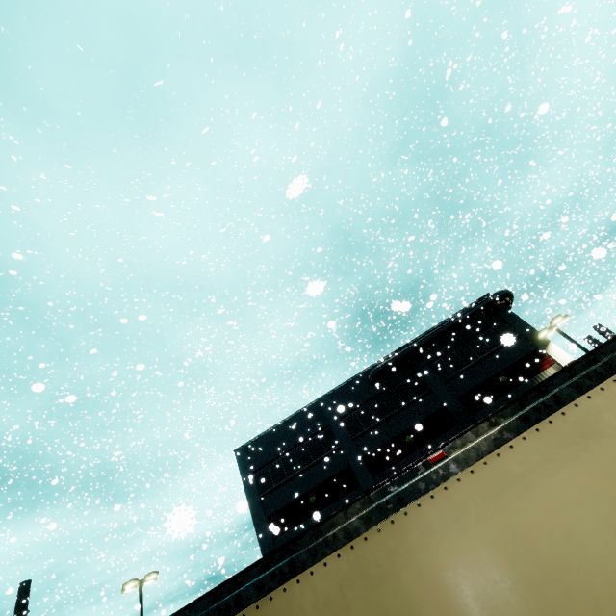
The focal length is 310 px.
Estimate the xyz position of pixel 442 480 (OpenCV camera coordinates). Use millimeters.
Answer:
(1040, 1339, 2387)

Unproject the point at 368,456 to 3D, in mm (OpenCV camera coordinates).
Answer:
(4303, 10637, 22031)

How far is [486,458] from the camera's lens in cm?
238

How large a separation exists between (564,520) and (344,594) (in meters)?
1.59

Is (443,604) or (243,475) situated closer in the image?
(443,604)

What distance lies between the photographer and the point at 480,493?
2.28 metres

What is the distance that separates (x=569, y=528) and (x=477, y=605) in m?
0.78

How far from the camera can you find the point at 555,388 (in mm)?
2531

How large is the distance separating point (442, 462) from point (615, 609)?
110 cm

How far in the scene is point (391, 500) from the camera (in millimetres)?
2420

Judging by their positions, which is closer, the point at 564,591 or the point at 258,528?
the point at 564,591

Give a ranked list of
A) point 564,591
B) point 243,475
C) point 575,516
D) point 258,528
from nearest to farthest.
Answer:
point 564,591 < point 575,516 < point 258,528 < point 243,475

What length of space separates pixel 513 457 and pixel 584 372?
934 mm

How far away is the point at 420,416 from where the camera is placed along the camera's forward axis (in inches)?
882

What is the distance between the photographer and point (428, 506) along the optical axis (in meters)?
2.33

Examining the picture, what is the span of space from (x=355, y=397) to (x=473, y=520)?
76.9 feet

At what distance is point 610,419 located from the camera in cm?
227

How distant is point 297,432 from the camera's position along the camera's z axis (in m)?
24.7

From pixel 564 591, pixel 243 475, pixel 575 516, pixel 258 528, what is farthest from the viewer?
pixel 243 475

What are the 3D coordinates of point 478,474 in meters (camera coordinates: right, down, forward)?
(1.30, 1.27, 2.34)

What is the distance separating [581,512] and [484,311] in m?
25.2

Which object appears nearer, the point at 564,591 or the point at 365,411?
the point at 564,591

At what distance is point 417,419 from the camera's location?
22.4 metres
